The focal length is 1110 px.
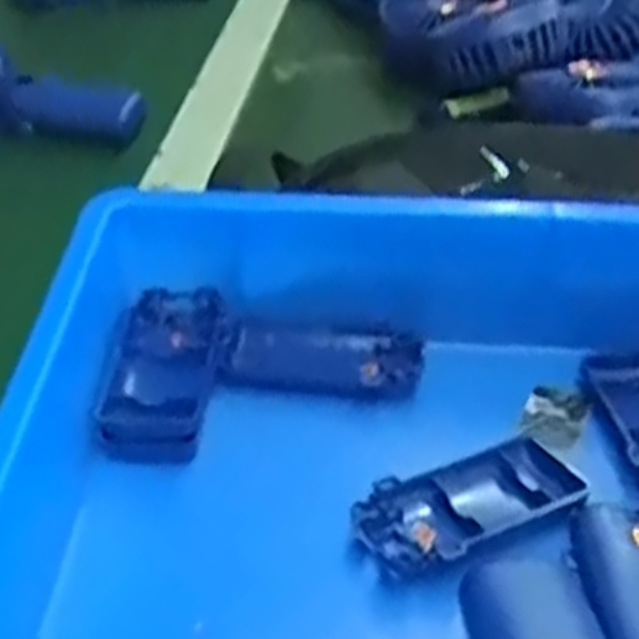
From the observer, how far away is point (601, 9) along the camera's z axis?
0.725 m

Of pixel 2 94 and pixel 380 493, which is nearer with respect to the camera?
pixel 380 493

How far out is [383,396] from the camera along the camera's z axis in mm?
518

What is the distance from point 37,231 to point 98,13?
0.351m

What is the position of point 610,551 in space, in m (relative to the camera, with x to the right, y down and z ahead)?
(0.114, 0.091, 0.441)

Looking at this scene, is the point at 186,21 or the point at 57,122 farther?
the point at 186,21

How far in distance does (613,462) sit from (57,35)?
0.639 meters

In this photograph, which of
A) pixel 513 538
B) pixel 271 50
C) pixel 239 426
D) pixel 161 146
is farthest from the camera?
pixel 271 50

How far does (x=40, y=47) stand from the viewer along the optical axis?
91.2 centimetres

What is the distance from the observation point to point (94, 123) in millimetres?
741

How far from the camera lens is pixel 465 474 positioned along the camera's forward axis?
0.484m

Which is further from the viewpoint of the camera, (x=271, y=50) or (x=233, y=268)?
(x=271, y=50)

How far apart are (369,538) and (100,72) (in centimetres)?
51.4

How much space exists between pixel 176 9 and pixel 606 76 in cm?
40.1

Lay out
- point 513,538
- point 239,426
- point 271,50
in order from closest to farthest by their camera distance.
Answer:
point 513,538 → point 239,426 → point 271,50

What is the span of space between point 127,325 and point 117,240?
4.1 centimetres

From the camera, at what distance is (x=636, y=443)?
0.482 metres

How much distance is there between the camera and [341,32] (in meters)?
0.906

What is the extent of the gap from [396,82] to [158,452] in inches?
17.44

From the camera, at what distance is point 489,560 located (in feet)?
1.461

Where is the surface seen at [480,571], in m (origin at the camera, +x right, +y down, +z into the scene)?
(0.063, 0.099, 0.441)

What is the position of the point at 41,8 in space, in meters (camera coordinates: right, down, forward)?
(-0.237, -0.266, 0.942)

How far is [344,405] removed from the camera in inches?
20.40
